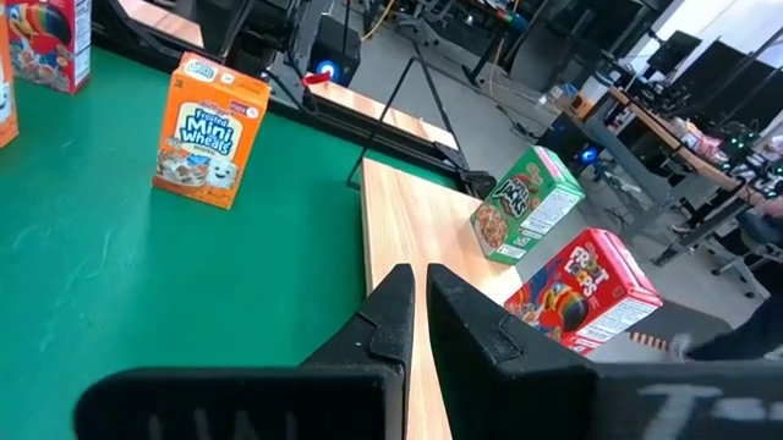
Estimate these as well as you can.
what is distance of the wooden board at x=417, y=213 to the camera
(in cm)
46.7 cm
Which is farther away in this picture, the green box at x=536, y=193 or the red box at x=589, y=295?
the green box
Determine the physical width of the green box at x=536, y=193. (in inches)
3.2 in
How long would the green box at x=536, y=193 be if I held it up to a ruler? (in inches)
5.0 in
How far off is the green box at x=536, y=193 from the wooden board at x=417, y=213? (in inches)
5.2 in
